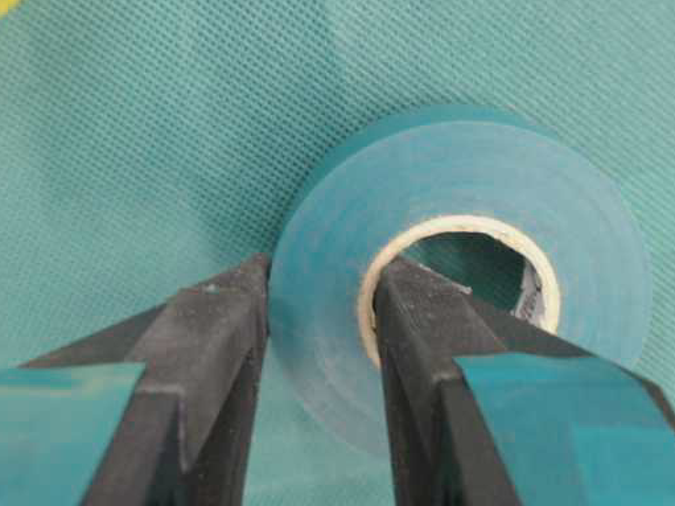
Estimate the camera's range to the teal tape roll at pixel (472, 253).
17.6 cm

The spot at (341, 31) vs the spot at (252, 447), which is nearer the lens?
the spot at (341, 31)

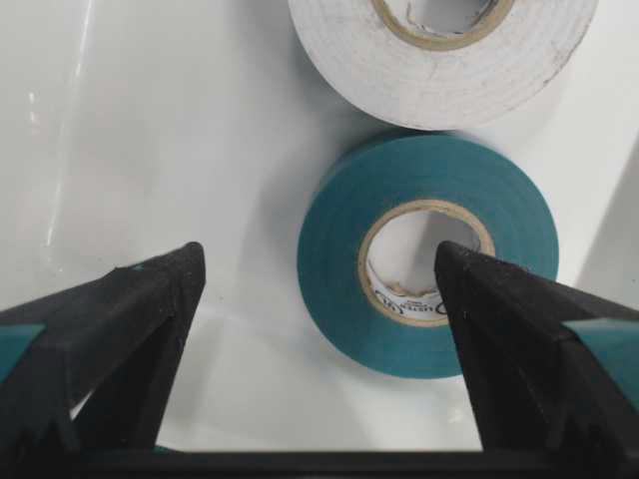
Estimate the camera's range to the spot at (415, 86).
16.0 cm

